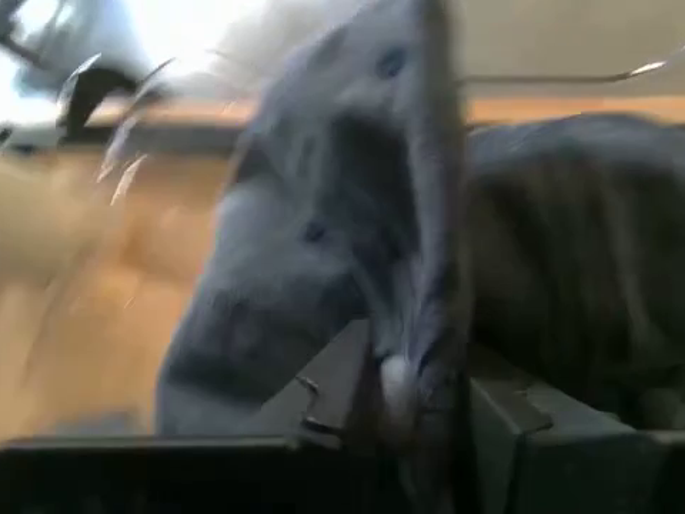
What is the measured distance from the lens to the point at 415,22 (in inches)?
3.72

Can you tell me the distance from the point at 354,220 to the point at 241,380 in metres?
0.06

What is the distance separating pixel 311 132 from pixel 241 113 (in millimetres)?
230

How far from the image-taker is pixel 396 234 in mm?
96

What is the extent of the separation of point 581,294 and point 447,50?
0.06 meters

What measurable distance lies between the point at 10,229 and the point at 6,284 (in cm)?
10.4

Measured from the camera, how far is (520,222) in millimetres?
107

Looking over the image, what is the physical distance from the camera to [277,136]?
0.412 ft

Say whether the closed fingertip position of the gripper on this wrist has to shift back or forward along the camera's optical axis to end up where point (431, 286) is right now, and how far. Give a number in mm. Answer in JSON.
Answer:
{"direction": "back", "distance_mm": 29}

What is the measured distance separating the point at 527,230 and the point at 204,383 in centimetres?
9.6

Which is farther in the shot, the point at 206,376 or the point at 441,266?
the point at 206,376

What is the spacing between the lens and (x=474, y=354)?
0.272 ft

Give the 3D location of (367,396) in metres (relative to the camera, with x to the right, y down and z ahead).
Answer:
(0.004, 0.024, 0.079)

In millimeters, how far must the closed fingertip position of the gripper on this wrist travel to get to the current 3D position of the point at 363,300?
15

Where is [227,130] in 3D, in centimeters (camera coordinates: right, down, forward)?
(-8.0, -8.8, 32.5)

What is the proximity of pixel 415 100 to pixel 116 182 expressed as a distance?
1.201 ft

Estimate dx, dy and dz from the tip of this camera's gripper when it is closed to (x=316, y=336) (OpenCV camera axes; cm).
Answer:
(-2.1, 0.0, 0.4)

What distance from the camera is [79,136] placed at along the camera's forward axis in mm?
408

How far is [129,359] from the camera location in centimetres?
32.2

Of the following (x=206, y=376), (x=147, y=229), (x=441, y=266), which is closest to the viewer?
(x=441, y=266)

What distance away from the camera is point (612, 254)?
0.349ft

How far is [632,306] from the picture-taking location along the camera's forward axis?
0.11m

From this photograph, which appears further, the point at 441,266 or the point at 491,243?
the point at 491,243

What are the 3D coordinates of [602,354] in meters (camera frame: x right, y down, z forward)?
(0.063, 0.024, 0.108)

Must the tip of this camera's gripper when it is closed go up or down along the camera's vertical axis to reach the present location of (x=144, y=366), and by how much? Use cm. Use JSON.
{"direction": "down", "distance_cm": 5.4}

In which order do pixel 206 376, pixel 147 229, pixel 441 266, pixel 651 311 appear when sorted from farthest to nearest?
pixel 147 229 > pixel 206 376 > pixel 651 311 > pixel 441 266

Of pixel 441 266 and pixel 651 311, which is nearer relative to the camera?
pixel 441 266
